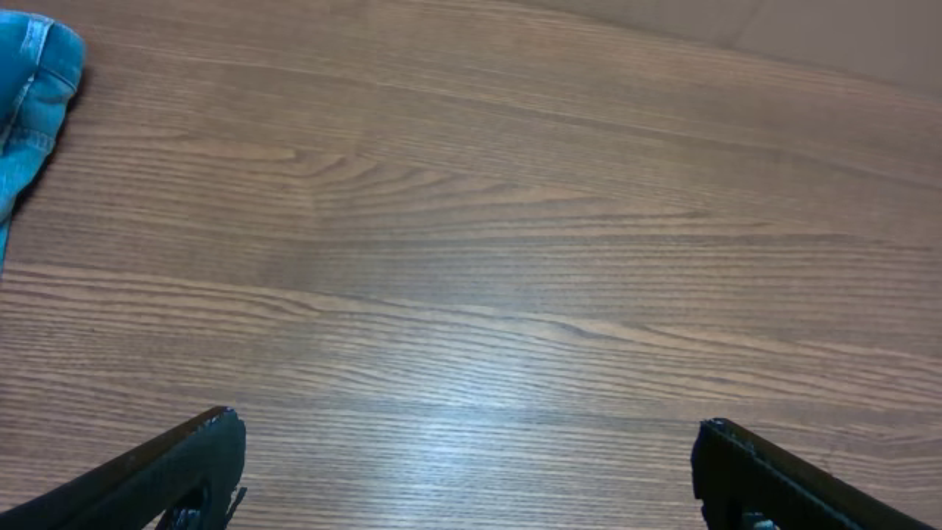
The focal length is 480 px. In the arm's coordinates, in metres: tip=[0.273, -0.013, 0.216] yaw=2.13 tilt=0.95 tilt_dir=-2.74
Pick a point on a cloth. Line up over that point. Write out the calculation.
Cloth: pixel (40, 46)
Going straight down, the gripper lands at: (390, 487)
Error right in the picture ≈ -0.263 m
Error up in the picture ≈ 0.268 m
Picture right, in the arm's axes = (cos(yaw), sin(yaw)) = (cos(2.13), sin(2.13)) = (-0.531, 0.848)
Picture up, in the arm's axes = (-sin(yaw), cos(yaw)) = (-0.848, -0.531)
Move = error right * picture right + error up * picture up = -0.263 * (-0.531, 0.848) + 0.268 * (-0.848, -0.531) = (-0.088, -0.365) m
Target = tip + move = (0.273, -0.013) + (-0.088, -0.365) = (0.185, -0.378) m
Distance to move = sqrt((-0.088)^2 + (-0.365)^2) = 0.375 m
Lined up already (within 0.02 m)? 0.375 >= 0.02, so no
